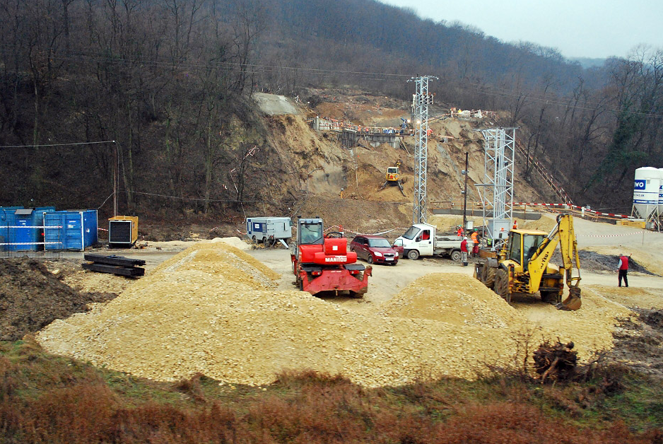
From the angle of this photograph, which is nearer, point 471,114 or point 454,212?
point 454,212

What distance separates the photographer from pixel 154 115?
42.8 metres

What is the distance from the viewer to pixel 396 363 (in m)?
9.97

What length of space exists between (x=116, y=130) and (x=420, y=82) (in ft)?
78.5

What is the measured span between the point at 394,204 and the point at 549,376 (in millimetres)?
38649

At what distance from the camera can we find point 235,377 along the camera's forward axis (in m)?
9.41

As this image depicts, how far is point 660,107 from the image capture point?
6499 centimetres

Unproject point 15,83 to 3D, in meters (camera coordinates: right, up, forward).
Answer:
(-25.21, 11.10, 39.37)

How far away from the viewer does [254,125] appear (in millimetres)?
46283

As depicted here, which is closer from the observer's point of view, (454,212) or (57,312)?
(57,312)

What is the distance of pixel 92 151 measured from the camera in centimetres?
3913

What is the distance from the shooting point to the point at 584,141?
65.5m

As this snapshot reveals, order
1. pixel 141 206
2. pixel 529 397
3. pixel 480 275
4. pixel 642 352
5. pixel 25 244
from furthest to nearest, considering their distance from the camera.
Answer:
pixel 141 206 > pixel 25 244 > pixel 480 275 > pixel 642 352 > pixel 529 397

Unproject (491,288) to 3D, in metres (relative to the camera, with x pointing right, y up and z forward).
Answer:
(5.86, -2.42, 18.09)

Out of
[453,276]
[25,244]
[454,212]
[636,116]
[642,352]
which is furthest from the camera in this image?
[636,116]

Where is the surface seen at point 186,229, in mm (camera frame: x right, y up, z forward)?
(-10535, -536, 35766)

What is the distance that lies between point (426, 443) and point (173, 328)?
6515 millimetres

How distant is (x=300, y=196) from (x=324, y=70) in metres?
37.9

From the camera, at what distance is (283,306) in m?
11.7

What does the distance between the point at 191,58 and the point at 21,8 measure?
49.2 ft

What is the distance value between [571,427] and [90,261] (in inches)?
788

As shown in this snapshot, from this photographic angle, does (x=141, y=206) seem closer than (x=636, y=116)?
Yes

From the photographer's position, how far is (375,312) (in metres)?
13.9
